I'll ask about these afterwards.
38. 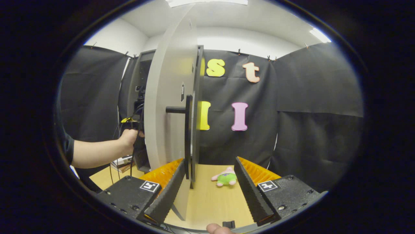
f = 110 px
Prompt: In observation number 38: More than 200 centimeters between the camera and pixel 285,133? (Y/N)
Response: N

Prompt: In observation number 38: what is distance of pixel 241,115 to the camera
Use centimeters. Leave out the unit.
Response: 91.2

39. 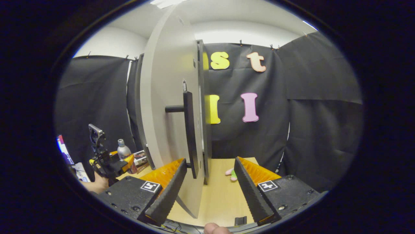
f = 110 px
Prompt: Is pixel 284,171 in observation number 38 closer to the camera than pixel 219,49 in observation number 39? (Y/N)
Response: Y

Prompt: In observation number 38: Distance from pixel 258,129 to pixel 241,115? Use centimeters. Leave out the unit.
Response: 22.5

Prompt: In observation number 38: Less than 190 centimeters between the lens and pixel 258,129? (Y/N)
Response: Y

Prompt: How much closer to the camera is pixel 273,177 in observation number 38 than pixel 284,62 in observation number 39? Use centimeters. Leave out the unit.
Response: 61.5

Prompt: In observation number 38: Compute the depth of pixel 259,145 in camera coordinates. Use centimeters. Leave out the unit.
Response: 90.3

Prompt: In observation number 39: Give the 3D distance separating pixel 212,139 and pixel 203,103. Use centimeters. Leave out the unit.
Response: 60.6

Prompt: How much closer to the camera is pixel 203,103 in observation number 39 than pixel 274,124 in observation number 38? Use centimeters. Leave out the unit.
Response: 47.7

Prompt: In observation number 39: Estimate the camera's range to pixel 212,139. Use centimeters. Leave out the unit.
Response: 94.4

